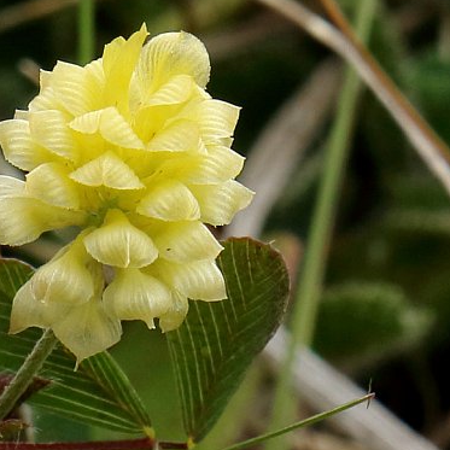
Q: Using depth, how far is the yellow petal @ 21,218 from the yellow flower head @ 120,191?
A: 5 millimetres
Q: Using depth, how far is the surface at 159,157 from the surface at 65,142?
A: 4 millimetres
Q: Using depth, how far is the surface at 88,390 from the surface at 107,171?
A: 16 millimetres
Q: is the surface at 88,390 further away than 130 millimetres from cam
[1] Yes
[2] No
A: 2
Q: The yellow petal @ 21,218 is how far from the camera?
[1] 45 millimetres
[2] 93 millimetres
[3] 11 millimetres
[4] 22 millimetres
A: 2
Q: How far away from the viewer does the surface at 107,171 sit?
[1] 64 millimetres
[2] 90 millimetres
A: 2
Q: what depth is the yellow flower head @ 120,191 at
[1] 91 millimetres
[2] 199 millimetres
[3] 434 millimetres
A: 1
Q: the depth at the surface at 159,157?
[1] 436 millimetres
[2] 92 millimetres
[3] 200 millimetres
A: 2
